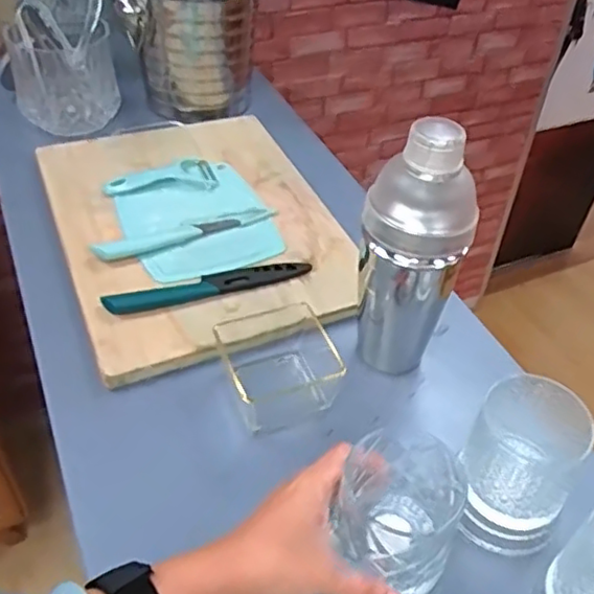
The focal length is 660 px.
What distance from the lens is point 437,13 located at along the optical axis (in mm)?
1362

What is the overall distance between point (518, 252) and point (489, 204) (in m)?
0.380

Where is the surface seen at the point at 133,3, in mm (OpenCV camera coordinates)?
(-196, -353, 791)

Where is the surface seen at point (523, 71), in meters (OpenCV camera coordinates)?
(0.555, -0.553, 1.564)

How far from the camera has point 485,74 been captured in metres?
1.530

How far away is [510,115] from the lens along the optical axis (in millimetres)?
1657

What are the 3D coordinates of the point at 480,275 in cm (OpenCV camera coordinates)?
(57.3, -6.7, 203.6)

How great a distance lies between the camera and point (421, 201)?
0.479 m

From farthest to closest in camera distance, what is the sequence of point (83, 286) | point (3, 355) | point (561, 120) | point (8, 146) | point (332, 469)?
point (561, 120), point (3, 355), point (8, 146), point (83, 286), point (332, 469)

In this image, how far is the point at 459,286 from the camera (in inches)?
82.56

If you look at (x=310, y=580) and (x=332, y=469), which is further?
(x=332, y=469)

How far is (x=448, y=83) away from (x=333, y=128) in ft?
0.981

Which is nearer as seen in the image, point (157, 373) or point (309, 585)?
point (309, 585)

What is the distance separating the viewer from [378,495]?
1.524 ft

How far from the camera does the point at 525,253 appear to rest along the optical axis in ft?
7.313

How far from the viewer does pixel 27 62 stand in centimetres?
81.2

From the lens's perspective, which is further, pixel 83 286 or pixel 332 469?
pixel 83 286

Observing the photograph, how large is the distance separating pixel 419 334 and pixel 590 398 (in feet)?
5.022

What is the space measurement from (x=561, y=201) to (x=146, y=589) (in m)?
2.041

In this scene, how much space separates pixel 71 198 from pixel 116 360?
0.776ft

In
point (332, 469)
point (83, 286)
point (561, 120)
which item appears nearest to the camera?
point (332, 469)

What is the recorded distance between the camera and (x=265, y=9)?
1.206 meters

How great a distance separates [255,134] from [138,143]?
0.483 feet
